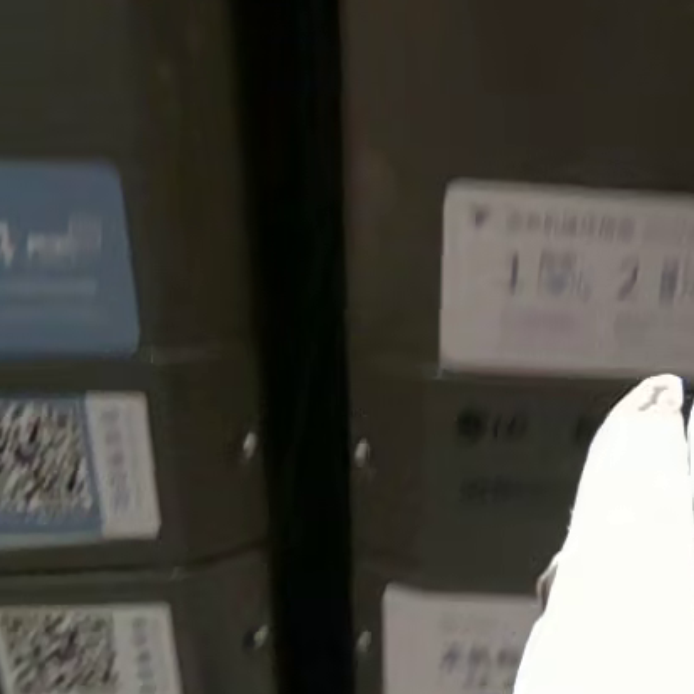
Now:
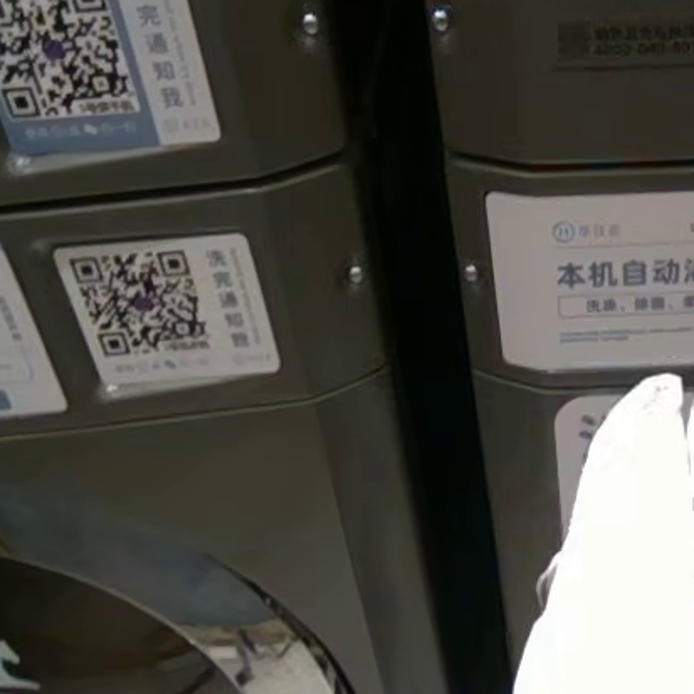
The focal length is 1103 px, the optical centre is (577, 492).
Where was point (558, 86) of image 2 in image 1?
[455, 516]
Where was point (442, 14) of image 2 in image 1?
[363, 450]
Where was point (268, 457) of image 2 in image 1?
out of view
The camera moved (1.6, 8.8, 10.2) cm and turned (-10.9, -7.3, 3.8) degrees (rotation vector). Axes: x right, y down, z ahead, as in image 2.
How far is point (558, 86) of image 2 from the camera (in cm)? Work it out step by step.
In image 1: (455, 516)
Lens distortion: small
With the camera's turn undone = (455, 516) rotated by (10.9, 7.3, -3.8) degrees = (590, 308)
Shift in y = 308 - 86 = 222 px
Pixels from centre = 308 - 492 = -184 px
Depth = (focal length * move down - pixels from centre * move ahead) / shift = (1103 * 8.8 - (-184) * 10.2) / 222 = (9706.4 - (-1876.8)) / 222 = 11583.2 / 222 = 52.2 cm
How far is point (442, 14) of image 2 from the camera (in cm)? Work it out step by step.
In image 1: (363, 450)
Lens distortion: small
With the camera's turn undone = (363, 450) rotated by (10.9, 7.3, -3.8) degrees = (494, 248)
Shift in y = 248 - 14 = 234 px
Pixels from centre = 248 - 492 = -244 px
Depth = (focal length * move down - pixels from centre * move ahead) / shift = (1103 * 8.8 - (-244) * 10.2) / 234 = (9706.4 - (-2488.8)) / 234 = 12195.2 / 234 = 52.1 cm
